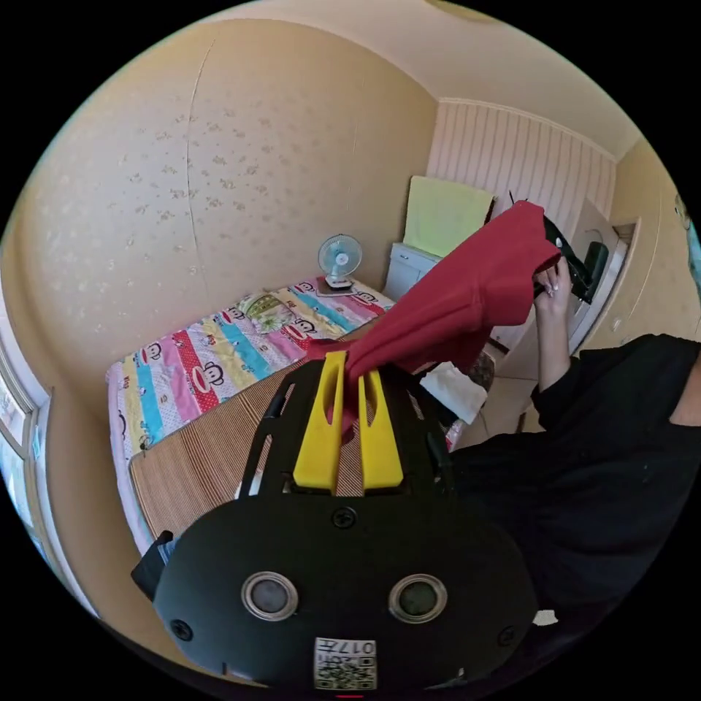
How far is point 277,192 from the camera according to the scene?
1.091 metres

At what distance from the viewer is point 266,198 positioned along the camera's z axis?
1071mm

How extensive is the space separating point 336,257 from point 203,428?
1.476 metres

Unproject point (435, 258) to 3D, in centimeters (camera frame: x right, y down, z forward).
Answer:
(94.2, -114.2, 207.0)

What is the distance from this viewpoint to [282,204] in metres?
1.185

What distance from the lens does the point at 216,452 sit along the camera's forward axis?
0.708 m

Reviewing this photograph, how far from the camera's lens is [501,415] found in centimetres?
171.0

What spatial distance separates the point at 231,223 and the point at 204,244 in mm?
229

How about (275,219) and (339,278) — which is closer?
(275,219)

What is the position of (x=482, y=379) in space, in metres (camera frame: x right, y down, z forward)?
(0.845, 0.137, 1.183)

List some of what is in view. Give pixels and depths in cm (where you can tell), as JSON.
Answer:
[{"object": "bed", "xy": [188, 451], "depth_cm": 67.3}, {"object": "fan", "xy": [339, 258], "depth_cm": 153.3}, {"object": "cabinet", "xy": [406, 273], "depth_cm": 239.3}, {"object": "shirt", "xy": [466, 300]}]

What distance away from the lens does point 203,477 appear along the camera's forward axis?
2.032 ft

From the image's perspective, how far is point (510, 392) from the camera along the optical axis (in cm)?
195.7

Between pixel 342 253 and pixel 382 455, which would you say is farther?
pixel 342 253

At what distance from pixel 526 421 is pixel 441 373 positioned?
139.8cm

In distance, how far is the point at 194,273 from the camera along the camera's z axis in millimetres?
1037

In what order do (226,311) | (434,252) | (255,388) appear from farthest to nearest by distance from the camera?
1. (434,252)
2. (226,311)
3. (255,388)

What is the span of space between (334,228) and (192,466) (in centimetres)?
200.2
